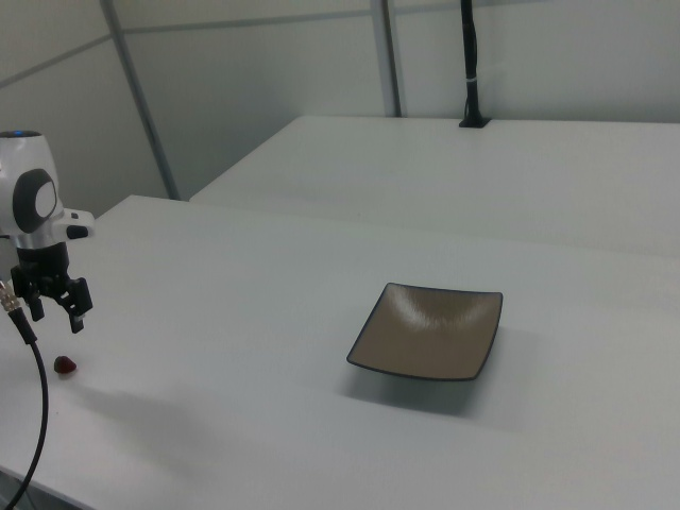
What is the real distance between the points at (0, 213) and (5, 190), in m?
0.032
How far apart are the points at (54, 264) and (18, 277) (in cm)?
10.4
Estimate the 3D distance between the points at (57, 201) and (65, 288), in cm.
15.7
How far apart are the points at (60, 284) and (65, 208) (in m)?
0.127
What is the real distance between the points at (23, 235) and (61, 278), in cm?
9.9
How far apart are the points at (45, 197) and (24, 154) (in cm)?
7.0
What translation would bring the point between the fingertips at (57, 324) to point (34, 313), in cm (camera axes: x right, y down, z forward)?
-4.2, -1.9, 0.1
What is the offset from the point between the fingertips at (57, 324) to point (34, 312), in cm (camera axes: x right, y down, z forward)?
-4.2, -2.1, 0.0
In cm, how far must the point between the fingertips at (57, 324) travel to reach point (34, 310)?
4.8
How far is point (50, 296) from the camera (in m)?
1.102
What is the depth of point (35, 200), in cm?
92.2
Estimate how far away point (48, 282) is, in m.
1.087
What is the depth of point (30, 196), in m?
0.915
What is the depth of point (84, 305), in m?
1.098
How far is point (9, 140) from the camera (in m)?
0.952
